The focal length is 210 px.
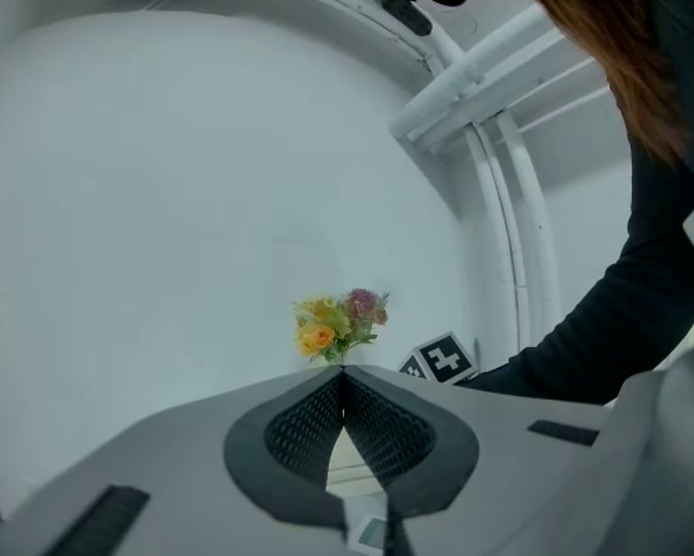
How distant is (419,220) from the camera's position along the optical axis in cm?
100.3

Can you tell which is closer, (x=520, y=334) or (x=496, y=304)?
(x=520, y=334)

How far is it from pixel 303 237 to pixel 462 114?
3.430 ft

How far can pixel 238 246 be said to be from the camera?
563 mm

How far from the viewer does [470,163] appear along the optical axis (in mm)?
1156

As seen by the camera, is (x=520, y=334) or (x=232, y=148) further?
(x=520, y=334)

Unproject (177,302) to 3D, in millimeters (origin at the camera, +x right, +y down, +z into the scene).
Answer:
(-450, 70, 462)

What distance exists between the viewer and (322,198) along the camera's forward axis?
73.0 cm

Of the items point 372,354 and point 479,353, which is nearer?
point 372,354

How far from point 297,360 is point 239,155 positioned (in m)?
0.70

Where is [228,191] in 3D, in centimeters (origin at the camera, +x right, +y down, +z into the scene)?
(-36.6, -26.6, 55.9)

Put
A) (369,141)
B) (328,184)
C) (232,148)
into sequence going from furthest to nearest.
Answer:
(369,141) → (328,184) → (232,148)

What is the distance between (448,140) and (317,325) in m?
1.36

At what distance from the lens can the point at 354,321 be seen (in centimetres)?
46.4

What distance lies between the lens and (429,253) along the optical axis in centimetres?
100.6

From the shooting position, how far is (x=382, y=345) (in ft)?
2.59

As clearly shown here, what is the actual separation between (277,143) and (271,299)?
0.56 meters

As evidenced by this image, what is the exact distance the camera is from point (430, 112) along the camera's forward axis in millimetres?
835

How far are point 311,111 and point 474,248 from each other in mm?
1169

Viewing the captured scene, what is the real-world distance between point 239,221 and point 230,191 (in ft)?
0.35

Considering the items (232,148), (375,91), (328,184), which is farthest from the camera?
(375,91)

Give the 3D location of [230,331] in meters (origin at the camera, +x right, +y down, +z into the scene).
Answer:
(-0.323, 0.152, 0.527)

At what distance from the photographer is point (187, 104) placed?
483mm
